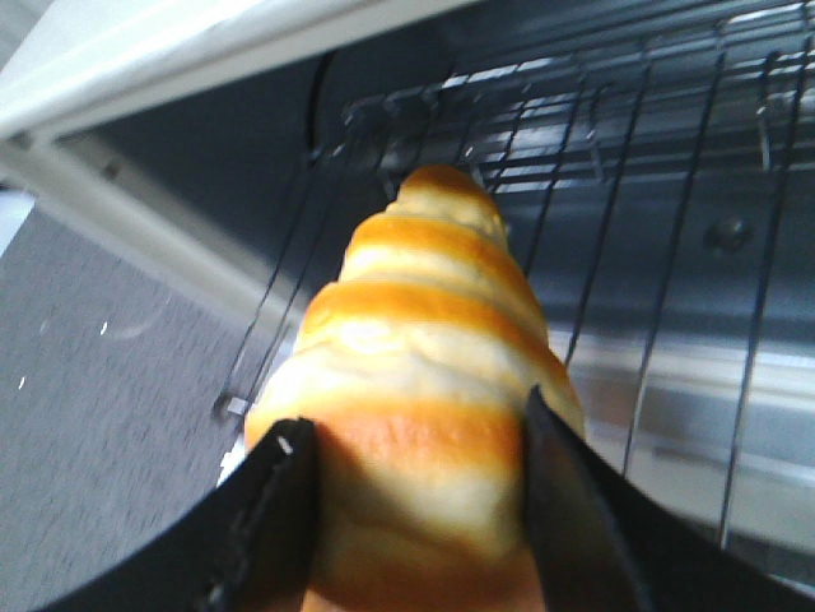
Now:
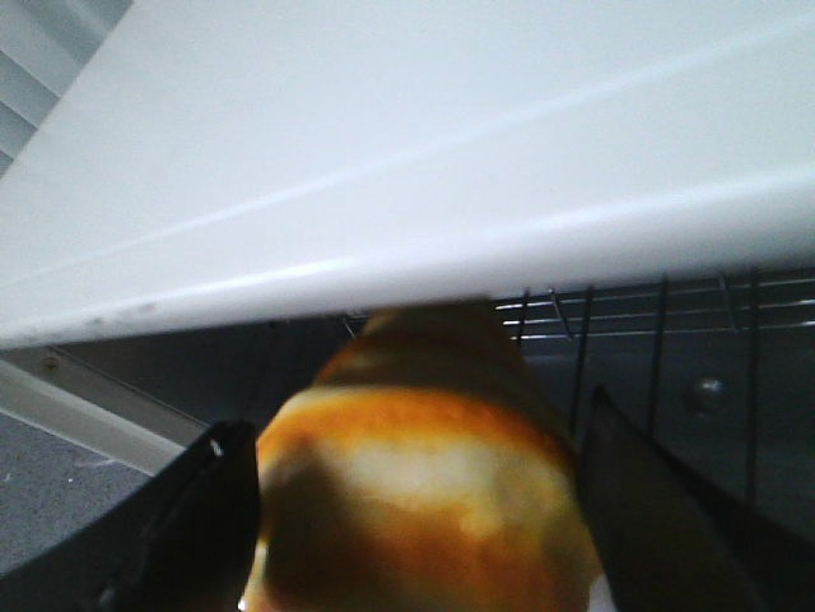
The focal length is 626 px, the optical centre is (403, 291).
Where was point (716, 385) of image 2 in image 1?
[739, 226]
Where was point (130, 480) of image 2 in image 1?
[170, 318]
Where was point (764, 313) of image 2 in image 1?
[797, 155]
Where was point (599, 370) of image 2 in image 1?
[627, 212]
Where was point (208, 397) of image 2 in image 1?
[253, 220]
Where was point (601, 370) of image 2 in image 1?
[630, 212]
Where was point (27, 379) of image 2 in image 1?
[93, 178]
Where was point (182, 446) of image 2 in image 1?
[230, 262]
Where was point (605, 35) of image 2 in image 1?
out of view
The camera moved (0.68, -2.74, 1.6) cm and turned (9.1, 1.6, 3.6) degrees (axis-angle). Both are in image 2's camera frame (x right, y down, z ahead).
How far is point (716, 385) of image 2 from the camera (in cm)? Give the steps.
Same point in image 1: (739, 226)
Lens distortion: small
Corrected for the turn = (739, 226) rotated by (-9.1, -1.6, -3.6) degrees = (713, 306)
Disparity in y = 306 - 385 = -79 px
Pixels from centre = 306 - 291 = 15 px
Depth = (focal length * move down - pixels from centre * move ahead) / disparity = (626 * (-2.74) - 15 * 1.6) / (-79) = (-1715.24 - 24) / (-79) = -1739.24 / (-79) = 22.0 cm
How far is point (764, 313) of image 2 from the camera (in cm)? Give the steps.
Same point in image 1: (797, 155)
Lens distortion: small
Corrected for the turn = (797, 155) rotated by (-9.1, -1.6, -3.6) degrees = (758, 235)
Disparity in y = 235 - 313 = -78 px
Pixels from centre = 235 - 291 = -56 px
Depth = (focal length * move down - pixels from centre * move ahead) / disparity = (626 * (-2.74) - (-56) * 1.6) / (-78) = (-1715.24 - (-89.6)) / (-78) = -1625.64 / (-78) = 20.8 cm
